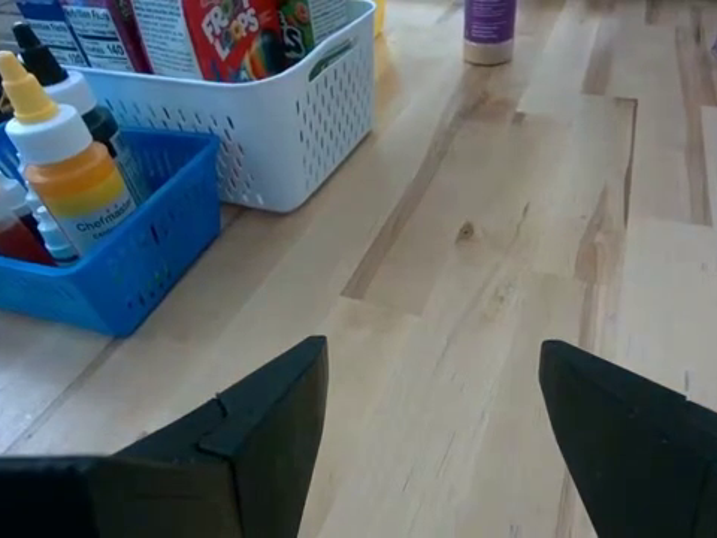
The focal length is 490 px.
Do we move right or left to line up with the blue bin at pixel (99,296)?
Left.
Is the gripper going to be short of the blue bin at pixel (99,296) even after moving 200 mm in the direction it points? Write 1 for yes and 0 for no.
0
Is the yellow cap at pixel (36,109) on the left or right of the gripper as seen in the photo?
Left.
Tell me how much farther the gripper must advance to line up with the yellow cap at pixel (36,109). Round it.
0.11 m.
